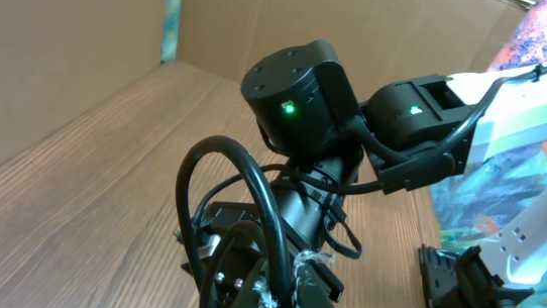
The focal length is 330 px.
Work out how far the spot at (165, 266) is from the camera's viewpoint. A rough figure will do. 487 mm
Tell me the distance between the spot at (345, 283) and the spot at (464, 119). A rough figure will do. 404 mm
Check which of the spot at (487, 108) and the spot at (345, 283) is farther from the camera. the spot at (345, 283)
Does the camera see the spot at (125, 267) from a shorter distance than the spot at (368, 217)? yes
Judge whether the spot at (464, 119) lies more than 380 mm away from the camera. no
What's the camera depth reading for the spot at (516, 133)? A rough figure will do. 232 mm
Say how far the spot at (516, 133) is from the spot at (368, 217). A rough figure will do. 477 mm
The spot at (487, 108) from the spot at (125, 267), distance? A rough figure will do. 478 mm
